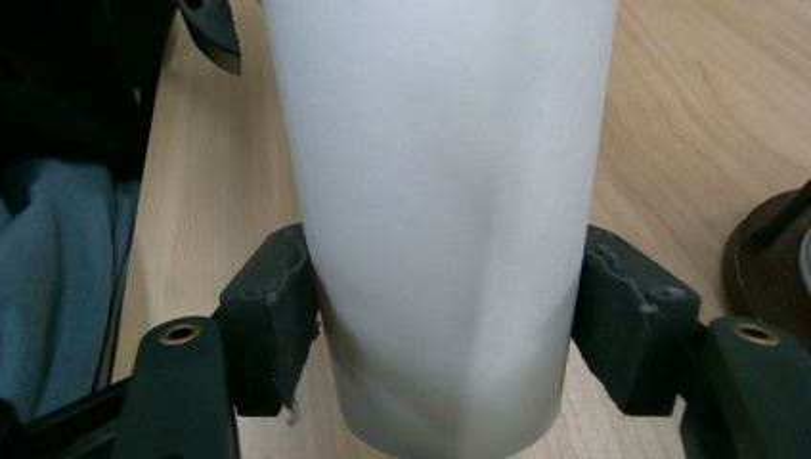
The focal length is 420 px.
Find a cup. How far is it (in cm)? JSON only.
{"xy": [440, 192], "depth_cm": 6.1}
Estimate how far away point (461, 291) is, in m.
0.068
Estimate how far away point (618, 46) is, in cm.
27.4
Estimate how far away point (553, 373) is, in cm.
8.2
